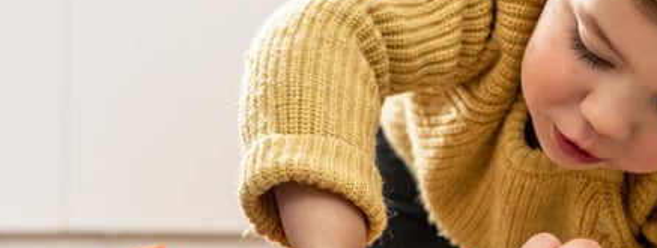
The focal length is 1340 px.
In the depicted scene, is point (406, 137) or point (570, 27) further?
point (406, 137)

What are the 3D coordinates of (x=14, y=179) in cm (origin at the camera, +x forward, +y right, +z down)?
(148, -35, 6)

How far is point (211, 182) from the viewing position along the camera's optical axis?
5.11 ft

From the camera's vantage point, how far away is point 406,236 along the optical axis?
127cm

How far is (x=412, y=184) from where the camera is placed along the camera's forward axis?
1289 millimetres

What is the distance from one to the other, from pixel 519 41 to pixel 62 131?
2.39 feet

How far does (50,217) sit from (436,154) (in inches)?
25.3

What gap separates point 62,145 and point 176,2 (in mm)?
207

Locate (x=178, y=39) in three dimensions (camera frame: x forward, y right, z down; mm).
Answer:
(1529, -172, -96)

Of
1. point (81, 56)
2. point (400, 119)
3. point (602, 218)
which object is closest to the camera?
point (602, 218)

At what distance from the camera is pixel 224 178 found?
156 centimetres

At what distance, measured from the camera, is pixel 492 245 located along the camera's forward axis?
1038mm

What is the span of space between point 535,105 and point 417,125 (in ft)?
0.67

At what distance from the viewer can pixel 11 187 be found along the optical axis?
58.2 inches

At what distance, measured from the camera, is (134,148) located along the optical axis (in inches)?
60.0

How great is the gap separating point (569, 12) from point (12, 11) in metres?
0.81

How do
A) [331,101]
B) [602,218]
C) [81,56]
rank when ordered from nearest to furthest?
[331,101] < [602,218] < [81,56]

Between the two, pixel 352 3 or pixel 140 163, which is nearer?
pixel 352 3

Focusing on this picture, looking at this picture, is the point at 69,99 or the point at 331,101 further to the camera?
the point at 69,99

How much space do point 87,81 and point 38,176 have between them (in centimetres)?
12

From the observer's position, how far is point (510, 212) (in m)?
0.98

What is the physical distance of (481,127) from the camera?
950 mm

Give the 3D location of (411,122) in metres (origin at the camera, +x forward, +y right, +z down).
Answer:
(1.03, 0.06, 0.00)
